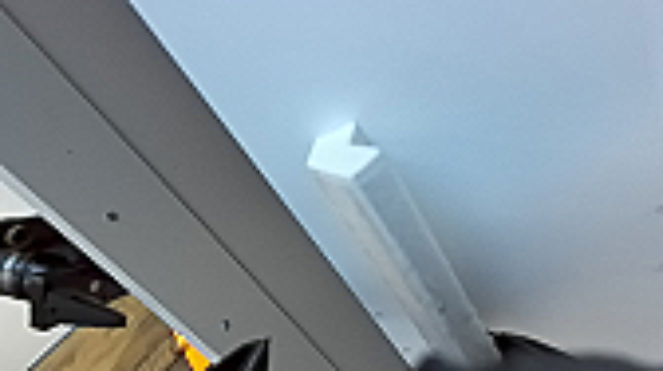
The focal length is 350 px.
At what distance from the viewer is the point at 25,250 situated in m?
0.314

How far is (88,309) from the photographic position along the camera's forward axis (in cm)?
29.4

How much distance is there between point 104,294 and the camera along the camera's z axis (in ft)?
1.074
